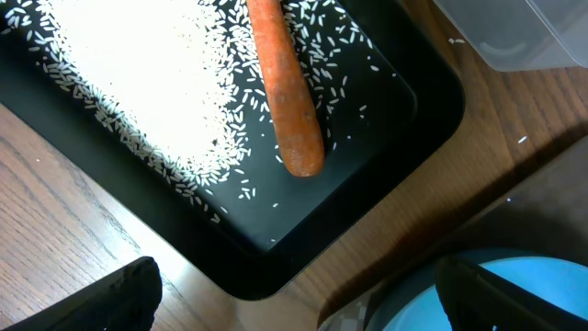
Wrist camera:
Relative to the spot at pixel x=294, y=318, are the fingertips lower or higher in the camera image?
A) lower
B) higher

B

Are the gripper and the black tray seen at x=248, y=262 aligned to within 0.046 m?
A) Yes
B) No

B

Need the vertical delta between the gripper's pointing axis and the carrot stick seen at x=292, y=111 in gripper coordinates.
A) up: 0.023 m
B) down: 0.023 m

A

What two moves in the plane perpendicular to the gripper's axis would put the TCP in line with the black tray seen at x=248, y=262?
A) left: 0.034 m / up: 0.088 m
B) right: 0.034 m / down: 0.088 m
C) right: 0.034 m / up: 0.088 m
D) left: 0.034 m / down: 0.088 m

D

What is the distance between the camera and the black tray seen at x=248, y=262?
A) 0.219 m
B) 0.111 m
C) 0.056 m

A

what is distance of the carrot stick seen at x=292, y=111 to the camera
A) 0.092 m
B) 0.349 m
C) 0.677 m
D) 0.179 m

D

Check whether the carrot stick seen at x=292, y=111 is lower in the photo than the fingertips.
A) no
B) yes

A

